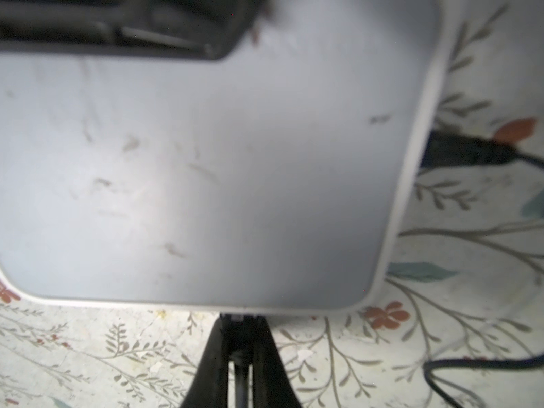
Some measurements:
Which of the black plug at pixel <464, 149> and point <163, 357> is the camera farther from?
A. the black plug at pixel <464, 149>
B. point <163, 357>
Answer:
B.
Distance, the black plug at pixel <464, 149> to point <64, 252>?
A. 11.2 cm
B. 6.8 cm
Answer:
A.
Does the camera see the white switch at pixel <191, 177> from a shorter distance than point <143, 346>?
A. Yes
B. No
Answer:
A.
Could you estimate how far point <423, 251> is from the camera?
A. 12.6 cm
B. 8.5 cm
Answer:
B.
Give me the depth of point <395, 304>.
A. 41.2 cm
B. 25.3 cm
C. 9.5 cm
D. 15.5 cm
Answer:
C.
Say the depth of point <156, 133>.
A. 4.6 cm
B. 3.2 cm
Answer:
A.
